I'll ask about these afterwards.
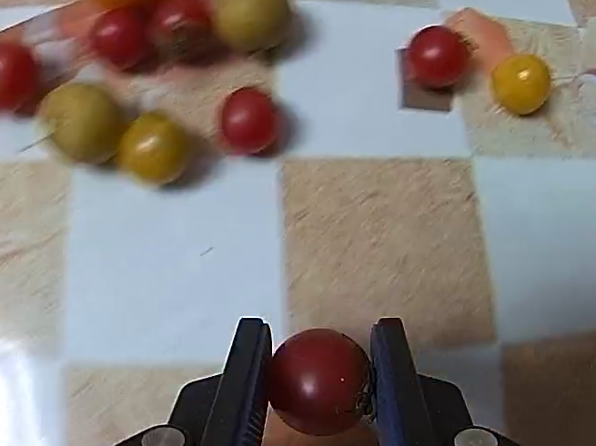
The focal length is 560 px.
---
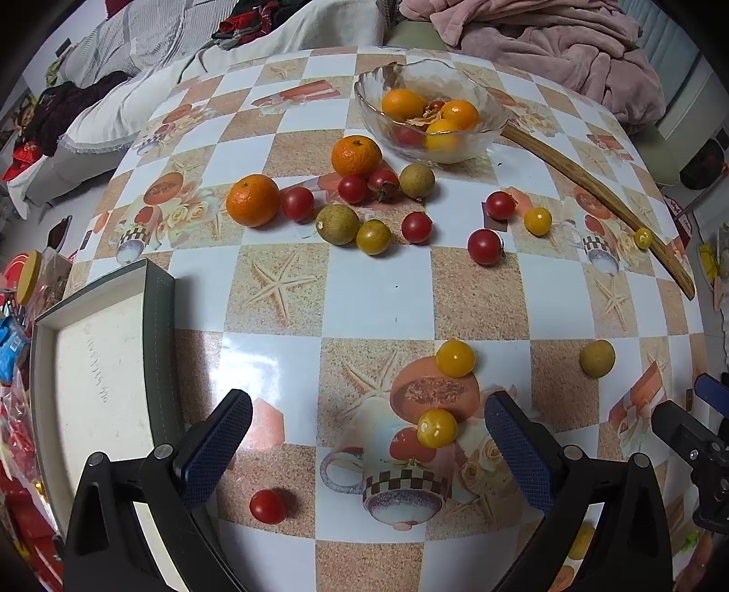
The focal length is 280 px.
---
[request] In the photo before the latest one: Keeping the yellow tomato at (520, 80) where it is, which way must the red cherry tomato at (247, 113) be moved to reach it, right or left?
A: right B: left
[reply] A
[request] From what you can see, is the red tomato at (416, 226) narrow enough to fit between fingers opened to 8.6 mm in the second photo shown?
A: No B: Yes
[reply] A
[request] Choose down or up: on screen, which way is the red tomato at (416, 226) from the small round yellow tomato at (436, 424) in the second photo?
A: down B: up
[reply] B
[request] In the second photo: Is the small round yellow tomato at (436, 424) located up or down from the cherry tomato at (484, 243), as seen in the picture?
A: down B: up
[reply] A
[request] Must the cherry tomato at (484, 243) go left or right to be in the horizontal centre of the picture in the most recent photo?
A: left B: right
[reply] A
